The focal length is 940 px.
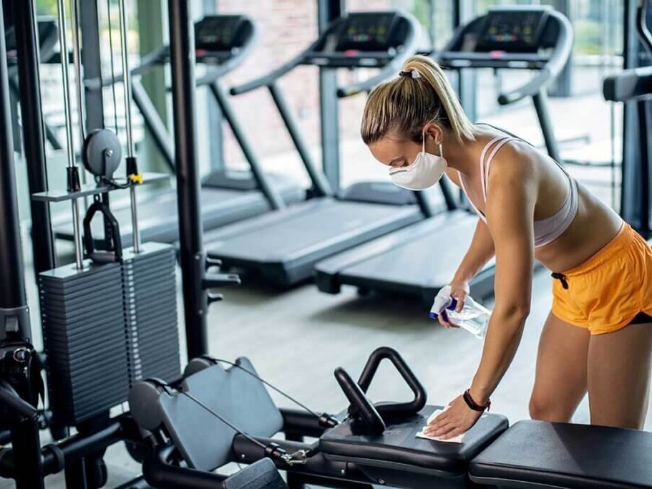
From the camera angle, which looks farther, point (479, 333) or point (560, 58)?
point (560, 58)

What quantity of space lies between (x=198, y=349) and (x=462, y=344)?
1.45 metres

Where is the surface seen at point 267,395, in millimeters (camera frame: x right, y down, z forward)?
(-186, 479, 2984)

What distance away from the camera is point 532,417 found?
2512 mm

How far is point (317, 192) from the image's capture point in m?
6.55

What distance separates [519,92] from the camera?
4690 millimetres

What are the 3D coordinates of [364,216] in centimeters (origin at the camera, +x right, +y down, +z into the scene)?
(24, -18, 593)

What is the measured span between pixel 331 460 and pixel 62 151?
5.06 m

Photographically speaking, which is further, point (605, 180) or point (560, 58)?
point (605, 180)

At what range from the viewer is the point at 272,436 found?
298cm

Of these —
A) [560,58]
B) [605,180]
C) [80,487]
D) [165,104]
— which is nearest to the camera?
[80,487]

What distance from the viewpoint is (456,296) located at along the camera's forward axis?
254 cm

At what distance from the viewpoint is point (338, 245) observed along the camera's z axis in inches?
213

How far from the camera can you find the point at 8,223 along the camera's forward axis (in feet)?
8.68

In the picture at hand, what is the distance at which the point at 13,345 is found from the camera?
264cm

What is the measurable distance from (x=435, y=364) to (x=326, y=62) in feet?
8.13

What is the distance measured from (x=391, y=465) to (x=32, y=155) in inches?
65.1

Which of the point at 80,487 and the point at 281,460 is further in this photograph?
the point at 80,487

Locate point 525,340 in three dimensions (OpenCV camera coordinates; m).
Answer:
(0.92, 0.44, 4.32)

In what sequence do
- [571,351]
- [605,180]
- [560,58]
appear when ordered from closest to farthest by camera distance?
[571,351], [560,58], [605,180]

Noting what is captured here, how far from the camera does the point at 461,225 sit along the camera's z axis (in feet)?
18.5

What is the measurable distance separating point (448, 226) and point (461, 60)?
3.22ft

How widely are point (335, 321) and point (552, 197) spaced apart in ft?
8.70
